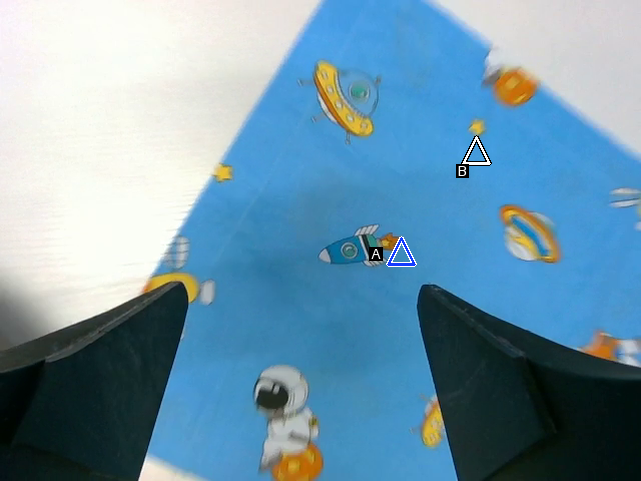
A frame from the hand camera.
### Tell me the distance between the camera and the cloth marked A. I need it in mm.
278

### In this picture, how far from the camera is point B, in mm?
286

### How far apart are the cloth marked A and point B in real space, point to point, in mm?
93

